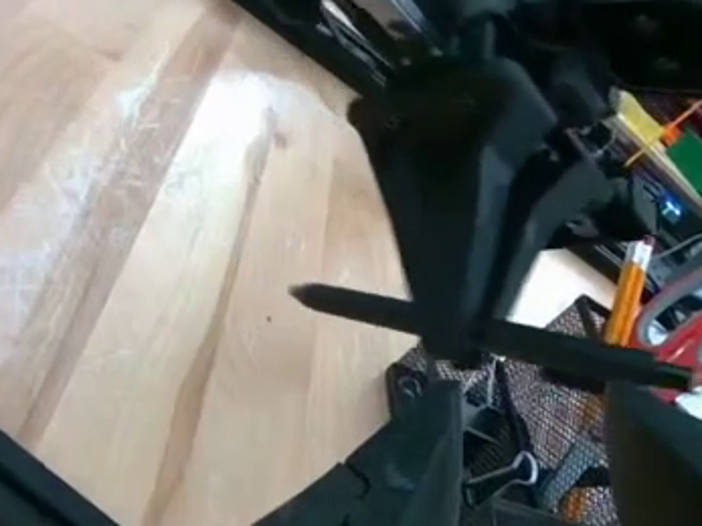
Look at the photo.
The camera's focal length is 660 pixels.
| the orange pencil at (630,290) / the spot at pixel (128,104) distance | 28.3 centimetres |
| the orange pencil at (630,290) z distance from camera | 32.5 centimetres |
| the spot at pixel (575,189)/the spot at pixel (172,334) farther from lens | the spot at pixel (172,334) |
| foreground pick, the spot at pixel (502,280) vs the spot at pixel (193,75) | the spot at pixel (502,280) |
